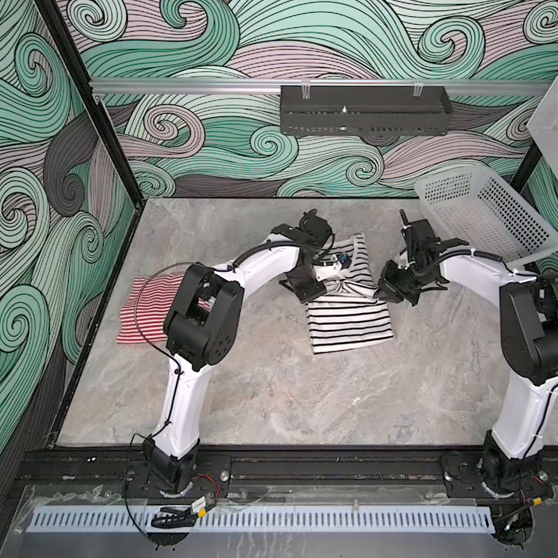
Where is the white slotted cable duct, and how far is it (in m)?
(122, 520), 0.708 m
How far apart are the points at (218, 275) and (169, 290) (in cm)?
47.5
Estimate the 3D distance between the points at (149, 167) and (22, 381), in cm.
64.9
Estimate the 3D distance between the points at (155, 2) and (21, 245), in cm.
57.4
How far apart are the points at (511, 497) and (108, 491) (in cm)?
75.0
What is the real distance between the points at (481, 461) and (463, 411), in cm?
14.8
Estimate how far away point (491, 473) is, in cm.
66.9
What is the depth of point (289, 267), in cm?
71.3
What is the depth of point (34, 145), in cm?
81.1
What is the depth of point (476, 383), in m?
0.871
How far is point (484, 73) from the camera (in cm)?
95.9
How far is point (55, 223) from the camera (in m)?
0.877
